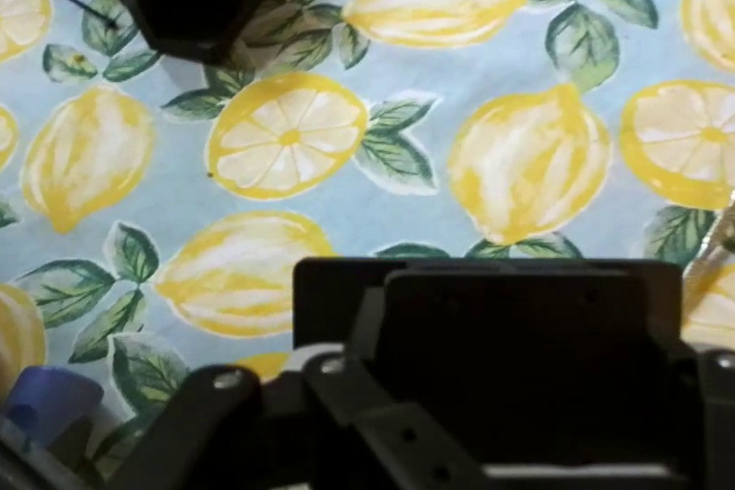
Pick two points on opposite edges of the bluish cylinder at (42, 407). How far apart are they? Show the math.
Physical size ≈ 3.2 cm
Opposite edges: (10, 394), (93, 429)
Apparent size = √((93 - 10)² + (429 - 394)²) = 90 px
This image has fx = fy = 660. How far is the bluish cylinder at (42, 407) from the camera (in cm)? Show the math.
Depth = focal length · physical size / apparent size = 660 · 3.2 / 90 = 23.5 cm
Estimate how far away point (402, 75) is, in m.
0.338
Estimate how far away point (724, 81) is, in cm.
31.2
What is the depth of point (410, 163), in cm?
31.1
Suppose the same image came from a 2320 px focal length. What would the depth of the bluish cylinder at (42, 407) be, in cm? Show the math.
Depth = focal length · physical size / apparent size = 2320 · 3.2 / 90 = 82.5 cm
